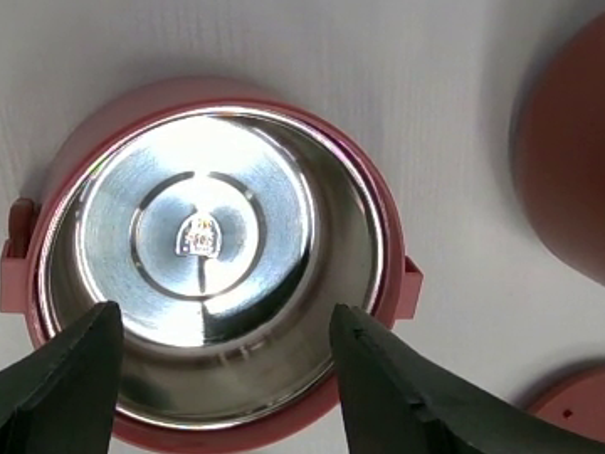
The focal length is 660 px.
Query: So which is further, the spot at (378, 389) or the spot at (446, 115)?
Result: The spot at (446, 115).
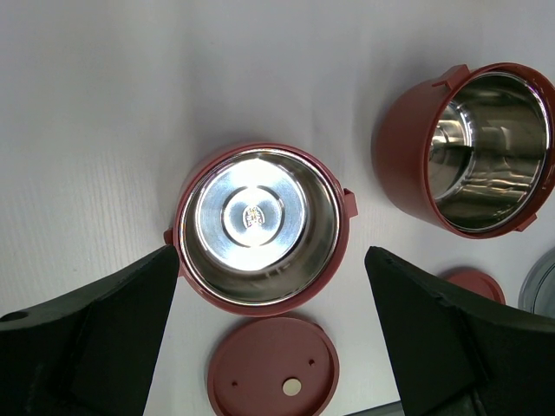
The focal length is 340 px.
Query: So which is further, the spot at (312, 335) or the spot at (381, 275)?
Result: The spot at (312, 335).
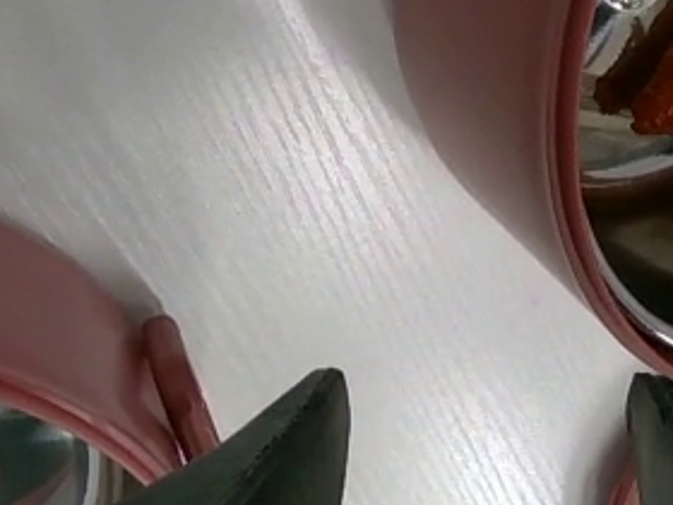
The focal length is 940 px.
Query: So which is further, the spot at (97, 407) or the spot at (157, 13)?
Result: The spot at (157, 13).
